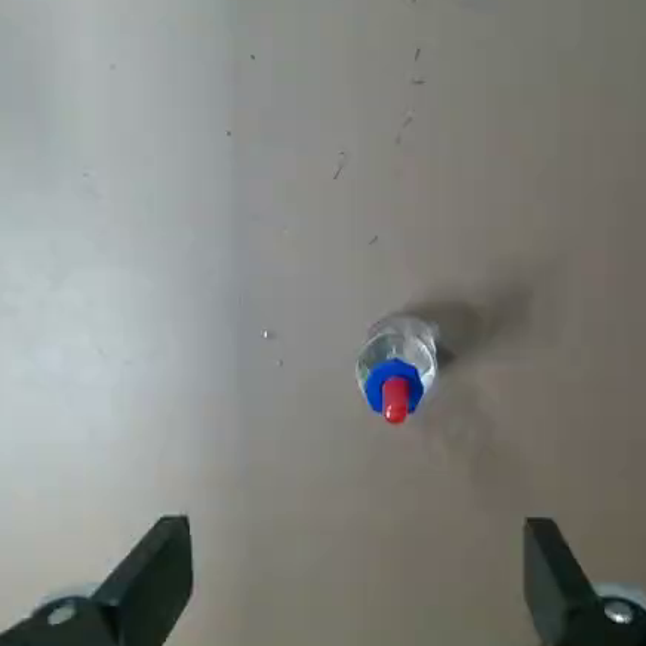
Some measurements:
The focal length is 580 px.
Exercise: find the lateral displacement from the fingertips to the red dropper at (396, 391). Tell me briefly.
From here, 1.0 cm right.

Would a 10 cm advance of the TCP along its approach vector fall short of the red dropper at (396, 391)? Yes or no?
Yes.

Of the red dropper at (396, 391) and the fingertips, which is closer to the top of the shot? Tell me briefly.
The red dropper at (396, 391) is closer to the top edge than the fingertips.

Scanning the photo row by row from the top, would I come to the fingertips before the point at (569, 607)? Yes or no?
Yes.

